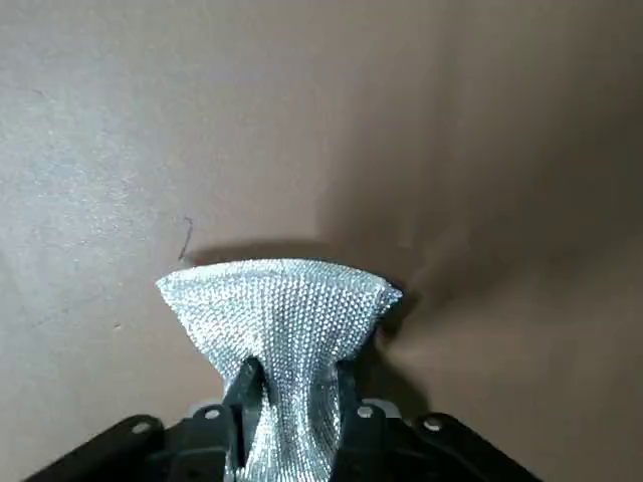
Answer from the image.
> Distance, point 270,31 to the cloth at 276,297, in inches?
3.4 inches
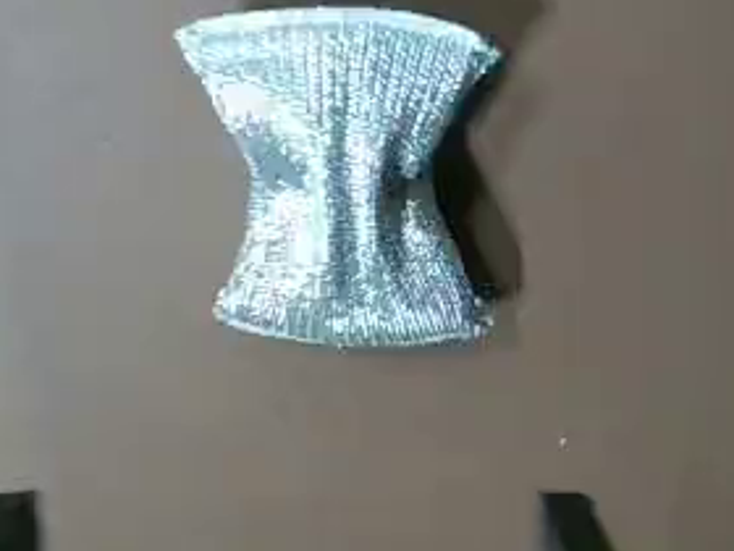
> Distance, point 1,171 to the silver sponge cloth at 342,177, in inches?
4.7 inches
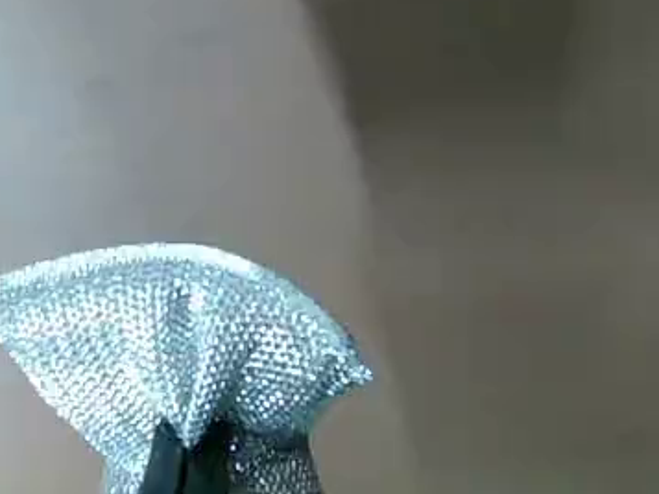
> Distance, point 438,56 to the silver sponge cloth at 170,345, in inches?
5.0 inches
